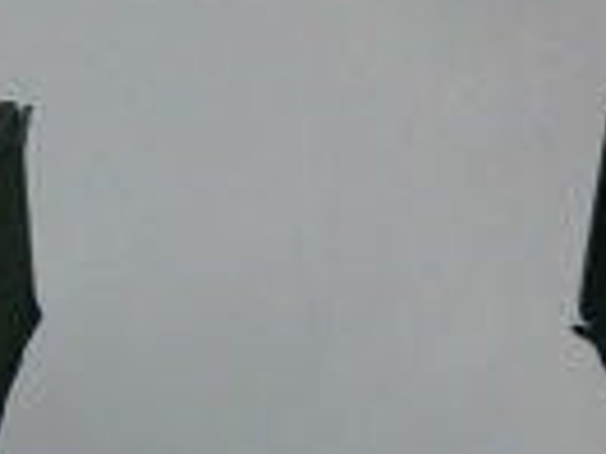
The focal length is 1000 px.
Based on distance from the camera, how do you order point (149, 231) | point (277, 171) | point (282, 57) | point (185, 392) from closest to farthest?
point (185, 392) < point (149, 231) < point (277, 171) < point (282, 57)

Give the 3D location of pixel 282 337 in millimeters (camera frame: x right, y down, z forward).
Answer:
(-5, 28, 250)

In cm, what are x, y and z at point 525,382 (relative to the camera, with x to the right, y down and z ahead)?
(5.7, 4.0, 25.9)

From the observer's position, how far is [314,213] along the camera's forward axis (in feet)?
0.918

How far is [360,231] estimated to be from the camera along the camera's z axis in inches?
11.01

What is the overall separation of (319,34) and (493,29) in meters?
0.067

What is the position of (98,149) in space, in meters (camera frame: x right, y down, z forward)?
(-0.057, -0.022, 0.276)

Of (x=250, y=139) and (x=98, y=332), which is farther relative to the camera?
(x=250, y=139)

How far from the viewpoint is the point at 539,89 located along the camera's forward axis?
34.2 centimetres

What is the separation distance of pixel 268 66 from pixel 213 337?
108 millimetres

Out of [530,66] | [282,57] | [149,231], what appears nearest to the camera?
[149,231]

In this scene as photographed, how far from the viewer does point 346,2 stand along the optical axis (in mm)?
350

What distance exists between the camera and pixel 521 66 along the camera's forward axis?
13.73 inches

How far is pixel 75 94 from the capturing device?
28.9 centimetres

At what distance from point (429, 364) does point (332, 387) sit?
28 millimetres

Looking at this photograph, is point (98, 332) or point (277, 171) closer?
point (98, 332)

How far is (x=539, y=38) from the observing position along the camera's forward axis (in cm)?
36.2

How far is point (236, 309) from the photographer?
25.2 cm

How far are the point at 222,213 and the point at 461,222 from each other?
70 millimetres

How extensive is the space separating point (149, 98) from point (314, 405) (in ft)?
0.363

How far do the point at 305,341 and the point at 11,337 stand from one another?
159mm

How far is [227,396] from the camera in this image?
0.769 ft
